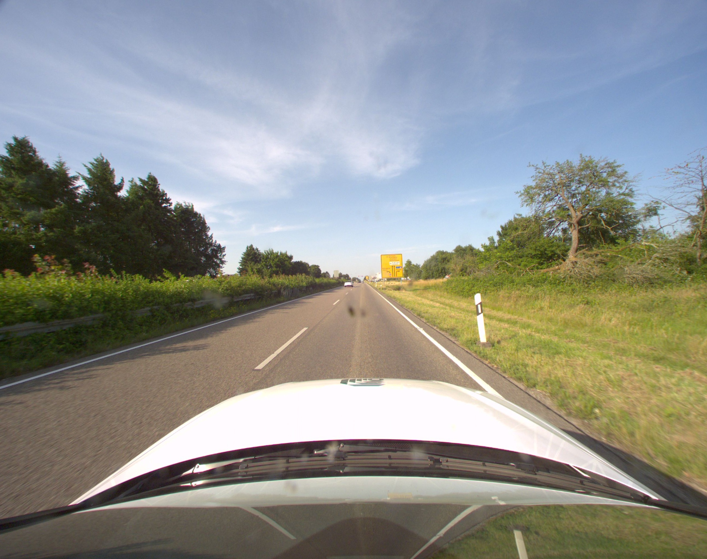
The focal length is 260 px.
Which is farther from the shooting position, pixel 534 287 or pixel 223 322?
pixel 534 287

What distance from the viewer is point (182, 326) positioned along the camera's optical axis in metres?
8.74

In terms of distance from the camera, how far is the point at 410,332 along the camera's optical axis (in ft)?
25.2

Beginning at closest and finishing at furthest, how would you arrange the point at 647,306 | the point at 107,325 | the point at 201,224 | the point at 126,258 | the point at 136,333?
the point at 107,325
the point at 136,333
the point at 647,306
the point at 126,258
the point at 201,224

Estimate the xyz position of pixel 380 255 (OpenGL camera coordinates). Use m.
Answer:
(3.01, 2.99, -36.33)

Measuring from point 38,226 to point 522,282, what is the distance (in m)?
38.1

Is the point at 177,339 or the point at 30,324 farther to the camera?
the point at 177,339

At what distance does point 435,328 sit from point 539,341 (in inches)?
117

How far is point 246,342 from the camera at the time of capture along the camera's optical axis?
6589 millimetres

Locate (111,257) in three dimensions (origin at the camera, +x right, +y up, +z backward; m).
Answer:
(-25.25, 2.03, -27.09)

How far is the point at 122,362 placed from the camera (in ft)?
16.9

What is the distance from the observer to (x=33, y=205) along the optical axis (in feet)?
70.2

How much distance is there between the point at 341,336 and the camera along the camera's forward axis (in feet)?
23.7

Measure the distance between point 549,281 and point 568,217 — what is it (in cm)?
1301

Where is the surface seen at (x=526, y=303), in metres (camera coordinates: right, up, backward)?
(8.37, -1.27, -13.17)

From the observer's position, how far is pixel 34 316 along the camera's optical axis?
208 inches

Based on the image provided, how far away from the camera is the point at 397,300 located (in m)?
19.6

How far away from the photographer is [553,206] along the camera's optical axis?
2341 cm

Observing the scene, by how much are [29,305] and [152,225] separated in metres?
36.0

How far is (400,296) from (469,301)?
7.46 m

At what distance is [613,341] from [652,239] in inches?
704

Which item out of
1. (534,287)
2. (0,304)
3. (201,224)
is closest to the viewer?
(0,304)

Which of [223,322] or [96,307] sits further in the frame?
[223,322]
